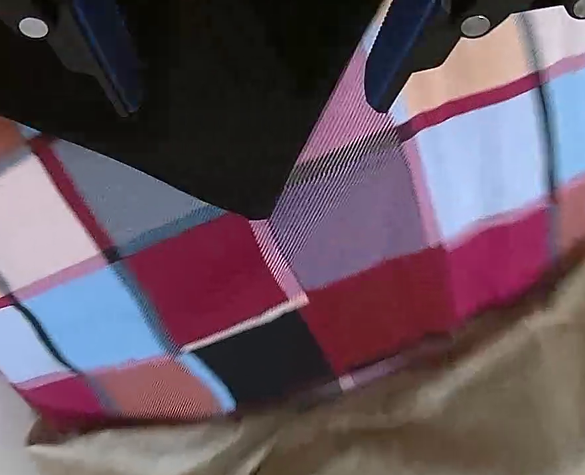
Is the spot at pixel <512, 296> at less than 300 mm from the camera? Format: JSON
{"answer": true}
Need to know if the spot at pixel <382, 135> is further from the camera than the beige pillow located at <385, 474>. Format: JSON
{"answer": false}
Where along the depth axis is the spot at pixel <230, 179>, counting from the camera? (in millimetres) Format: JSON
{"answer_mm": 166}
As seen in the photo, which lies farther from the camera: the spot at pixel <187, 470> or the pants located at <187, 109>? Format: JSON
{"answer": "spot at pixel <187, 470>"}
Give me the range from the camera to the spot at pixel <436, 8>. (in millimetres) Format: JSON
{"answer_mm": 68}
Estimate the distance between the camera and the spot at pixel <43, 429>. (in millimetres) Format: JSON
{"answer_mm": 240}
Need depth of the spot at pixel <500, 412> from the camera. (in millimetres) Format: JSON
{"answer_mm": 196}
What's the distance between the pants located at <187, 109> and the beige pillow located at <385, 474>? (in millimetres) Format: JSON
{"answer_mm": 211}
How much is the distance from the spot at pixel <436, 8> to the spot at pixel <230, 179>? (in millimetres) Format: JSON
{"answer_mm": 114}
